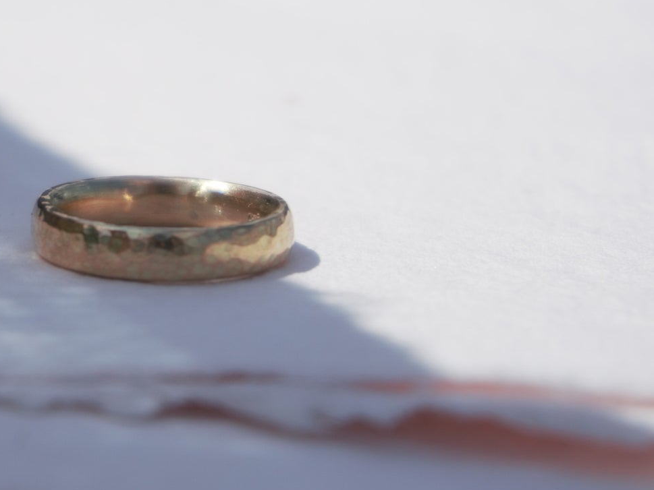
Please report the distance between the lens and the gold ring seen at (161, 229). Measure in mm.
approximately 155 millimetres
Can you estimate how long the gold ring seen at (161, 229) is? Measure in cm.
approximately 2.1 centimetres
